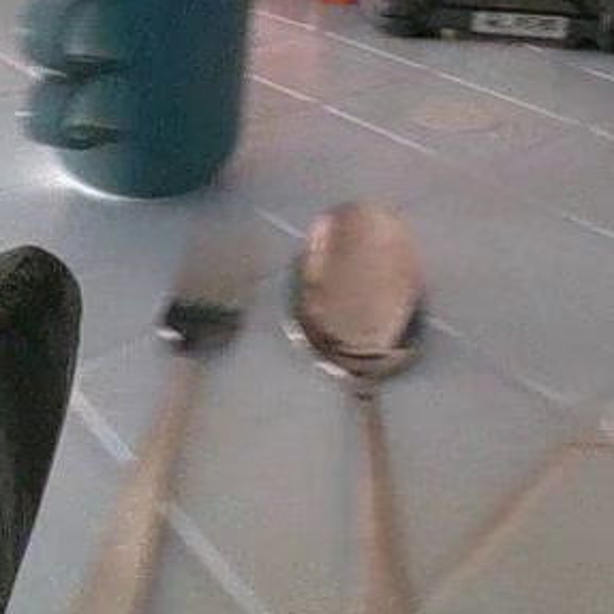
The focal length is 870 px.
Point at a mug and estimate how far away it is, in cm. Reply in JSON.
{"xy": [133, 52], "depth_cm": 27.2}
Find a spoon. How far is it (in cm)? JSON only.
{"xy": [356, 300], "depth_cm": 23.1}
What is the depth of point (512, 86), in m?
0.487
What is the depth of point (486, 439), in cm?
20.3
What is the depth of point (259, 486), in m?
0.183
